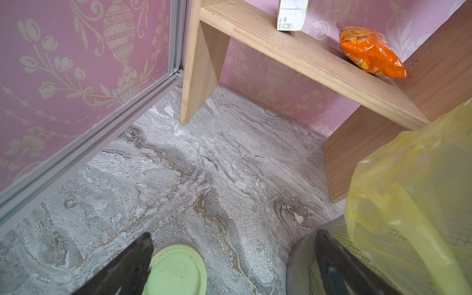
Relative to where the hand is now, is the pale green lid near (177, 275) left or right?
left

How far does the TCP still need to travel forward to reach the level of the wallpaper near (84, 51)?
25.2 cm

teleop check: sideways distance from claw to the wallpaper near (84, 51)?
left: 25.2 cm

Which way, up or down in its own camera frame, should the end effector shift to point directly at the wallpaper near (84, 51)?
up

how far forward along the tool axis is the pale green lid near (177, 275) relative to the finger tips
5.7 cm

